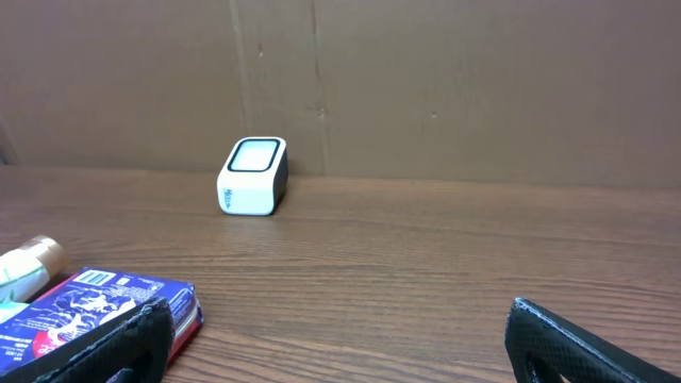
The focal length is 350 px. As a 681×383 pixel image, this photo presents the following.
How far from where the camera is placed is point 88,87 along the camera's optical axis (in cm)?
70.2

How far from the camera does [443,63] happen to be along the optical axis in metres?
0.54

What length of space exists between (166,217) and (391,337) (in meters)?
0.40

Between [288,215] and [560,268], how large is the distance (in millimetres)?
359

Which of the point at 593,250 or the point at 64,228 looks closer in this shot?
the point at 593,250

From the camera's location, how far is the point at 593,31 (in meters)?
0.48

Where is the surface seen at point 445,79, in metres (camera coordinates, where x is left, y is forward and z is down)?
(-0.172, 0.551, -0.177)

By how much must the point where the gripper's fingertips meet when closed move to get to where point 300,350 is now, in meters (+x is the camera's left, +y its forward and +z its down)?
(0.032, 0.210, 0.107)

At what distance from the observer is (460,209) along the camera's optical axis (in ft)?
1.71

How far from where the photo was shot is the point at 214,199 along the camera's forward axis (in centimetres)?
59.3

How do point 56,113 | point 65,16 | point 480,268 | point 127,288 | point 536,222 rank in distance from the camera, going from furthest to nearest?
point 56,113, point 65,16, point 536,222, point 480,268, point 127,288

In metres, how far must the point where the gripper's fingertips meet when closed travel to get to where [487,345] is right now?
0.27

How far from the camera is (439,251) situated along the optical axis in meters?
0.43

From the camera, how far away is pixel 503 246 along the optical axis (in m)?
0.43

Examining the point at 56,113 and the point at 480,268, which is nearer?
the point at 480,268

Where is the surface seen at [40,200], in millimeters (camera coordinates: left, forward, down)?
(541, 623, 19)

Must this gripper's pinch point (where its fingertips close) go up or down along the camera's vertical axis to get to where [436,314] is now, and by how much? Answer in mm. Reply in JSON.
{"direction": "down", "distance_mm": 87}

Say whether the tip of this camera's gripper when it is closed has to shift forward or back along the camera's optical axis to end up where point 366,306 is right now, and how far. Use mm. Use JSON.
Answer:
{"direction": "forward", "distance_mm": 255}

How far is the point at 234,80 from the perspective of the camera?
627 mm

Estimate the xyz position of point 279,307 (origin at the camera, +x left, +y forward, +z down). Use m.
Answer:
(0.060, 0.354, 0.121)

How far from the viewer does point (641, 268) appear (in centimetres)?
38.0

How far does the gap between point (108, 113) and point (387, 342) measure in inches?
28.73

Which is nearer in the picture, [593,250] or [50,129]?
[593,250]

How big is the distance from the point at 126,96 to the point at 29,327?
56.2 cm

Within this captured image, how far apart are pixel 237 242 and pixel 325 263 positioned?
13.2cm

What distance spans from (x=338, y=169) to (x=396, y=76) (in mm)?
197

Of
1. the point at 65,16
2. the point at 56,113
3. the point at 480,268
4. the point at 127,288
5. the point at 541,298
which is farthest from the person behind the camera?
the point at 56,113
